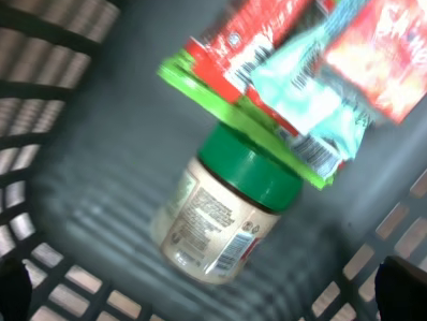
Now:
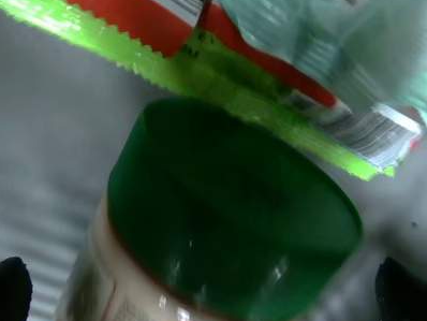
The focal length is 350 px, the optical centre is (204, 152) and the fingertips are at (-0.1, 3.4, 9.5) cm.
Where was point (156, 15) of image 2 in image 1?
[229, 87]
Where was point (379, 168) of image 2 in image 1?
[324, 177]
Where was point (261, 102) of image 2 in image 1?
[265, 133]
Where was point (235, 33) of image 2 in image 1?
[258, 98]
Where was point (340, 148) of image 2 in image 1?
[304, 164]
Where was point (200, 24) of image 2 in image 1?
[244, 93]
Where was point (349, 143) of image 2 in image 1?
[307, 158]
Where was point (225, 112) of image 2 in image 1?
[249, 137]
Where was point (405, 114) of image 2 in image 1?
[330, 144]
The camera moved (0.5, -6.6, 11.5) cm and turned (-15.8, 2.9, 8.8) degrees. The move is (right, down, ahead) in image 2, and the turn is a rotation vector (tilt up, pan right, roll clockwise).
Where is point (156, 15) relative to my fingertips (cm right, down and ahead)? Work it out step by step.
Match in image 1: (229, 87)
Lens distortion: small
With the camera's turn undone = (229, 87) rotated by (15.8, -2.9, -8.8) degrees = (194, -23)
Parallax in x = 194 - 156 = 38 px
Pixels from centre = 194 - 204 = -10 px
Depth = (focal length * move right - pixels from centre * move ahead) / parallax = (350 * 0.5 - (-10) * 11.5) / 38 = (175 - (-115)) / 38 = 290 / 38 = 7.6 cm
Right of the camera = (x - centre x) * depth / focal length = (156 - 204) * 7.6 / 350 = -1.0 cm
Down from the camera = (y - centre y) * depth / focal length = (15 - 152) * 7.6 / 350 = -3.0 cm
From the fingertips = (right, down, depth) - fingertips = (-1.0, -3.0, 7.6) - (-0.1, 3.4, 9.5) = (-0.9, -6.4, -1.9) cm
Would the fingertips close on that exact spot? no
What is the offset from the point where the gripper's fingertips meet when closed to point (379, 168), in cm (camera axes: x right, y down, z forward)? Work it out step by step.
Match in image 1: (324, 177)
Lens distortion: small
With the camera's turn undone = (324, 177) rotated by (15.8, -2.9, -8.8) degrees = (302, 62)
Parallax in y = 62 - 168 = -106 px
Pixels from centre = 62 - 152 = -90 px
Depth = (focal length * move down - pixels from centre * move ahead) / parallax = (350 * (-6.6) - (-90) * 11.5) / (-106) = (-2310 - (-1035)) / (-106) = -1275 / (-106) = 12.0 cm
Right of the camera = (x - centre x) * depth / focal length = (379 - 204) * 12.0 / 350 = 6.0 cm
Down from the camera = (y - centre y) * depth / focal length = (168 - 152) * 12.0 / 350 = 0.5 cm
From the fingertips = (right, down, depth) - fingertips = (6.0, 0.5, 12.0) - (-0.1, 3.4, 9.5) = (6.1, -2.9, 2.5) cm
Would the fingertips close on that exact spot? no
